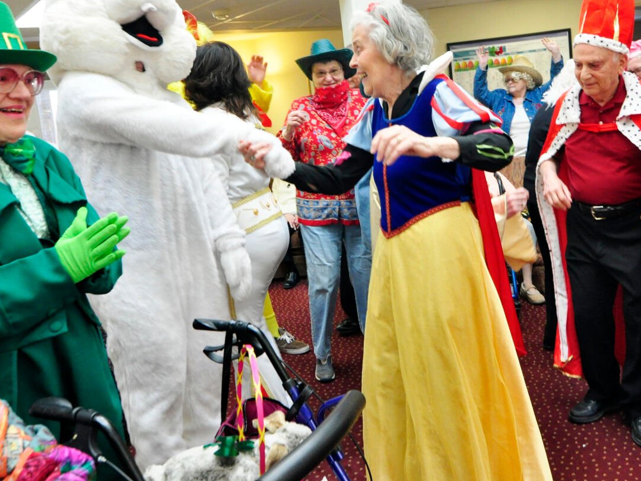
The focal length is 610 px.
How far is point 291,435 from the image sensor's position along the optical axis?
4.14 ft

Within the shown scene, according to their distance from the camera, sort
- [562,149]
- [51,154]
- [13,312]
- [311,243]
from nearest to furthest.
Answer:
[13,312] → [51,154] → [562,149] → [311,243]

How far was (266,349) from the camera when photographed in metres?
1.38

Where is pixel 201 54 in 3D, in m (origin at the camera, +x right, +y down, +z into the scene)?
(-0.49, -0.78, 2.56)

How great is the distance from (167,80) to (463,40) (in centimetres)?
656

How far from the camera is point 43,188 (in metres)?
1.50

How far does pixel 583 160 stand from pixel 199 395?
5.49 feet

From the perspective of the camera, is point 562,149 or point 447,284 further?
point 562,149

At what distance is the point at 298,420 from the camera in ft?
4.83

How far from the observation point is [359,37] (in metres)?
1.81

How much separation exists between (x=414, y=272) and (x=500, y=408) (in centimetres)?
51

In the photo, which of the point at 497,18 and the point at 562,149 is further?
the point at 497,18

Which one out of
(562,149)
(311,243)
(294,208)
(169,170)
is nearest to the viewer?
(169,170)

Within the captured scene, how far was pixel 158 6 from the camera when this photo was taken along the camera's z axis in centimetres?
177

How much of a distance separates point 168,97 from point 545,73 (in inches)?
266

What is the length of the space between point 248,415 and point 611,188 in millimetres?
1630

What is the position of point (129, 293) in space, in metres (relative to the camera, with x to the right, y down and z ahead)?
(-0.54, 0.15, 1.80)

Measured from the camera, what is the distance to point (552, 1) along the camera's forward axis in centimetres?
727

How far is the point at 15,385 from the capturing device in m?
1.39

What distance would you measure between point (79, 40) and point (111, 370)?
0.97 m

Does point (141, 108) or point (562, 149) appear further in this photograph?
point (562, 149)

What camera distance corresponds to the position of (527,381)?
121 inches

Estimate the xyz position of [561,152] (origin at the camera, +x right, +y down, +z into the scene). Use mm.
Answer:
(1036, -375, 2500)
